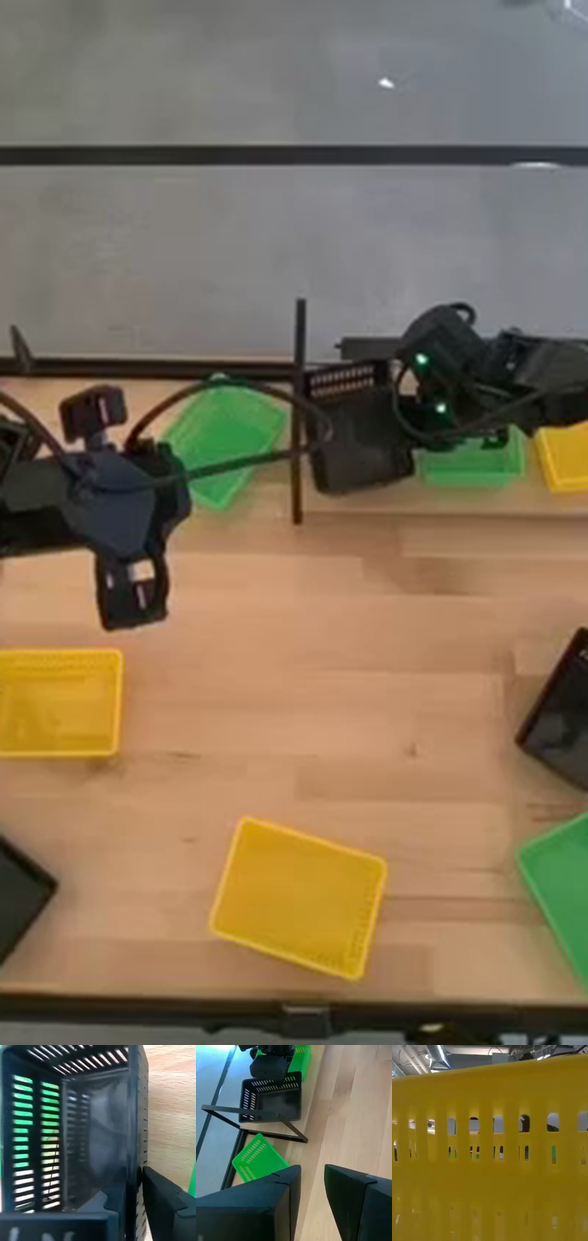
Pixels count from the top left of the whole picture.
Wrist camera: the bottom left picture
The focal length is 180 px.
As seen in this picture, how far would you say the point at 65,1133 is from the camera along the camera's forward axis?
7.40 inches

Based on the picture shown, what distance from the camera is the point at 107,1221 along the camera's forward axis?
3.4cm

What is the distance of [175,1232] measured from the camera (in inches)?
2.25

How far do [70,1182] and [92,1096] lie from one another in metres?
0.090

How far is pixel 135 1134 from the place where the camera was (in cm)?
9.1

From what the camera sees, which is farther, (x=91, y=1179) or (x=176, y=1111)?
(x=91, y=1179)

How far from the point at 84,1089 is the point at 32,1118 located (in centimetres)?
5.5

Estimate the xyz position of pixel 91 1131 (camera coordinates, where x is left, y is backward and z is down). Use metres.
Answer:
(0.006, -0.176, -0.011)

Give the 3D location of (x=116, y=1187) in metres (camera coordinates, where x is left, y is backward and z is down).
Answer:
(-0.008, -0.073, 0.019)

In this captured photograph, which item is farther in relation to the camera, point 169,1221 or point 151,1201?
point 151,1201

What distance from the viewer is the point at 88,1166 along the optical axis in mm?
178

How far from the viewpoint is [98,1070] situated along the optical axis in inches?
6.48

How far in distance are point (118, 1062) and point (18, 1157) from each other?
11.5 centimetres

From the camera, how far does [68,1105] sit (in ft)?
0.607

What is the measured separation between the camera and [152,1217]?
0.270 ft

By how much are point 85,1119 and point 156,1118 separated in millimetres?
70

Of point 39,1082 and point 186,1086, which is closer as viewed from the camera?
point 186,1086

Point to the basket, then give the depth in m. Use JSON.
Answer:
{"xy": [133, 1143], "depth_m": 0.091}
